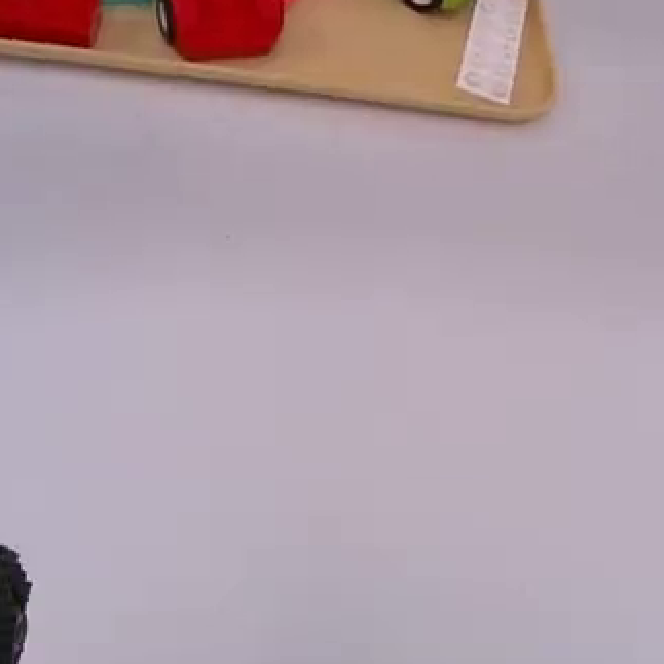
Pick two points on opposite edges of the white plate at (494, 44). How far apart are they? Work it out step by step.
Actual size ≈ 3.1 cm
Edges: (468, 37), (518, 48)
Size in the image = √((518 - 468)² + (48 - 37)²) = 51 px
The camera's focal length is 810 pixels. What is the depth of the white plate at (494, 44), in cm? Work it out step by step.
Depth = focal length · actual size / size in the image = 810 · 3.1 / 51 = 49.2 cm
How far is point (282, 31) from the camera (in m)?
0.449
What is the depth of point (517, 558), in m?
0.341
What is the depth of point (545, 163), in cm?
45.7
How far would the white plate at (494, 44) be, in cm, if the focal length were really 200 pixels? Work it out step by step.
Depth = focal length · actual size / size in the image = 200 · 3.1 / 51 = 12.2 cm
